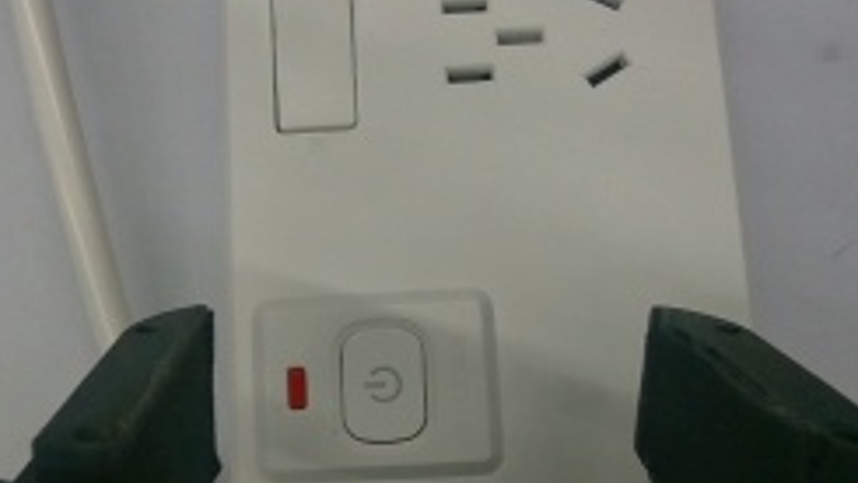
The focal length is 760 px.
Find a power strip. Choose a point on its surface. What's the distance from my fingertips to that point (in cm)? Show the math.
Where the fingertips would meet: pixel (419, 358), depth ≈ 11.2 cm
Power strip: pixel (488, 190), depth ≈ 12.4 cm
Forward = object depth − fingertip depth = 12.4 − 11.2 = 1.2 cm
Right of the fingertips ≈ 1.2 cm
Down from the fingertips ≈ -2.7 cm
Total distance = √(forward² + right² + down²) = √(1.2² + 1.2² + (-2.7)²) = 3.2 cm
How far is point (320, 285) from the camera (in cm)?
12.3
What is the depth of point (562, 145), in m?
0.125
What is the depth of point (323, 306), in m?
0.121
